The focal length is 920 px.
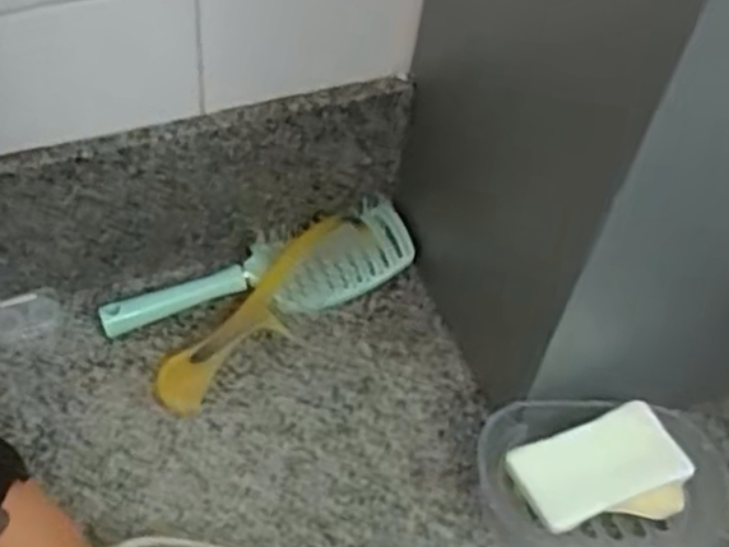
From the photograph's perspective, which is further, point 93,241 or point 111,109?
point 93,241

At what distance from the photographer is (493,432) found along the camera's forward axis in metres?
0.643

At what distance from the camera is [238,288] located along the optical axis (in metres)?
0.706

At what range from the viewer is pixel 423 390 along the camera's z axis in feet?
2.281

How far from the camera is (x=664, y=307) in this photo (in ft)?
2.207

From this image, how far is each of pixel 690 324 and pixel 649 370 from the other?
0.158ft

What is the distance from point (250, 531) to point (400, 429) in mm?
133

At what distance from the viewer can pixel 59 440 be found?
632mm

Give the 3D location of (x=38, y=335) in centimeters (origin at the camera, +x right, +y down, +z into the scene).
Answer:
(-25.1, 4.8, 67.3)

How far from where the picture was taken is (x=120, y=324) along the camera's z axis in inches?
26.75

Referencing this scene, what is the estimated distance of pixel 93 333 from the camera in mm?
686

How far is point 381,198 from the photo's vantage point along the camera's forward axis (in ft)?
2.466

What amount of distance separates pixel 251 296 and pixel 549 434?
232 millimetres

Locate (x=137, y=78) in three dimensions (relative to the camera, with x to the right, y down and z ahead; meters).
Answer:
(-0.153, -0.130, 0.591)

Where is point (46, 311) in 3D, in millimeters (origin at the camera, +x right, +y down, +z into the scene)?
(-250, 30, 686)

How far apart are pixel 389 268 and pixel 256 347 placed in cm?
12.6

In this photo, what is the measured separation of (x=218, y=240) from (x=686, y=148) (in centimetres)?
34.0

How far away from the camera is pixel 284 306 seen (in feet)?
2.278

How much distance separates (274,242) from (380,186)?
0.317ft
